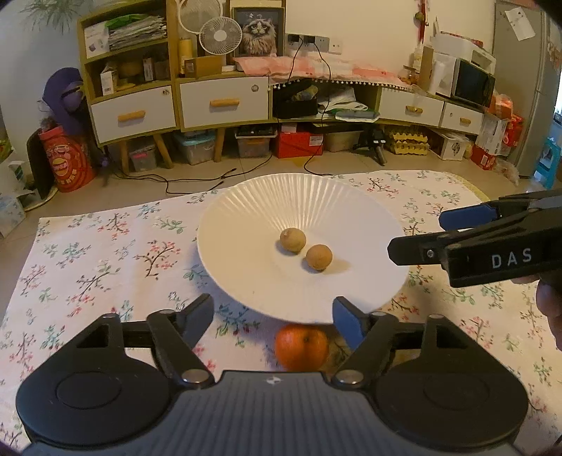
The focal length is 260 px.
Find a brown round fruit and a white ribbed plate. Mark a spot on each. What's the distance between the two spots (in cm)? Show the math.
Brown round fruit: at (293, 239), depth ≈ 26.8 cm
White ribbed plate: at (241, 227), depth ≈ 28.0 cm
Gap across the image ≈ 5.7 cm
Depth gap = 28.0 − 26.8 = 1.2 cm
Distance = √(gap across the image² + depth gap²) = √(5.7² + 1.2²) = 5.8 cm
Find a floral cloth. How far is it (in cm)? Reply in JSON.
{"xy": [129, 262], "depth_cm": 26.7}
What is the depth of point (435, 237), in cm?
12.1
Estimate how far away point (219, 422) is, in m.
0.045
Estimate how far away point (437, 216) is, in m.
0.342
